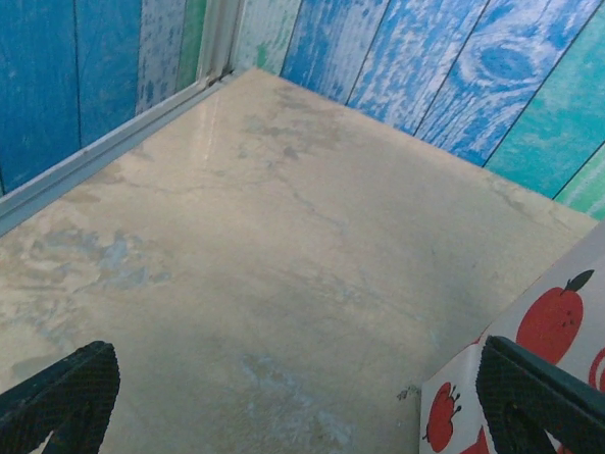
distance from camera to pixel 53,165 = 335 millimeters
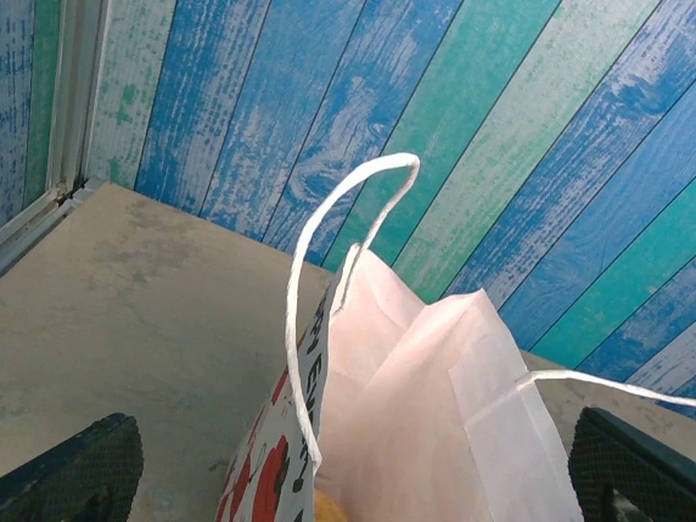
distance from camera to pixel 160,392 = 443 millimeters
